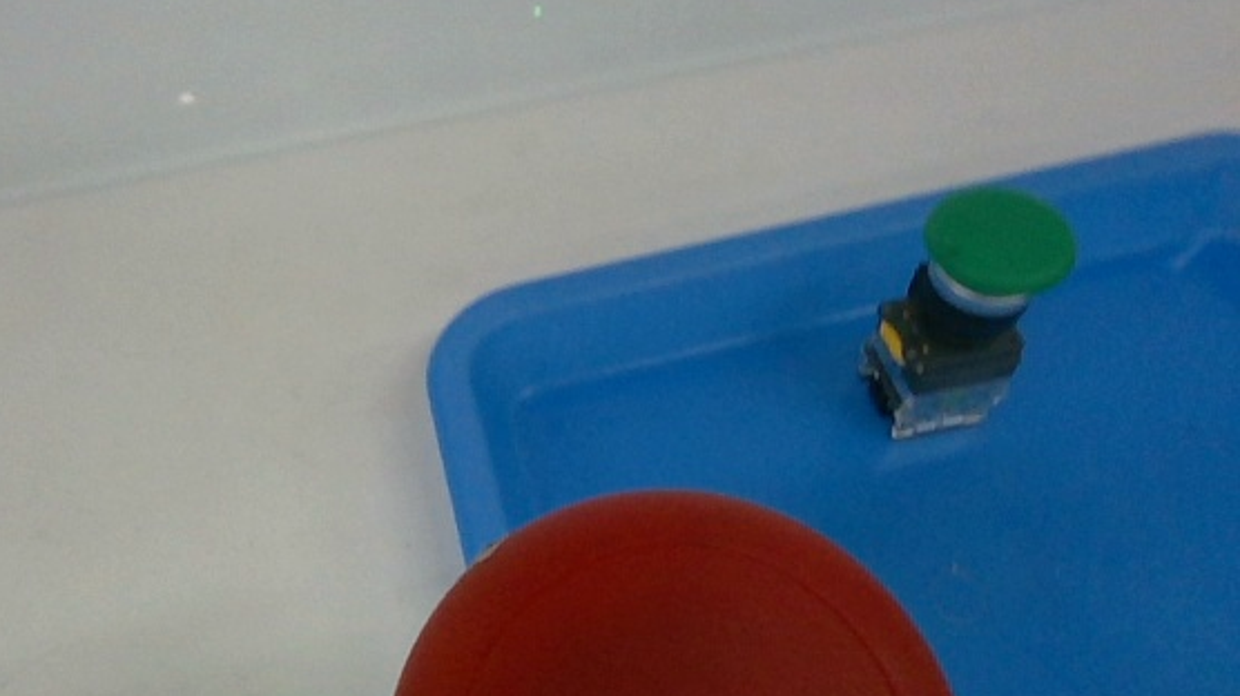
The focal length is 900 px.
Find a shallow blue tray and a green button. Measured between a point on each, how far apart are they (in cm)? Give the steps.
Shallow blue tray: pixel (1058, 543), depth ≈ 27.8 cm
Green button: pixel (1000, 242), depth ≈ 24.2 cm
Difference across the image ≈ 9.3 cm
Depth difference = 27.8 - 24.2 = 3.6 cm
Straight-line distance = √(difference across the image² + depth difference²) = √(9.3² + 3.6²) = 10.0 cm
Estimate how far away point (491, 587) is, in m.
0.068
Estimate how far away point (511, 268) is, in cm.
35.1
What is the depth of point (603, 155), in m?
0.389
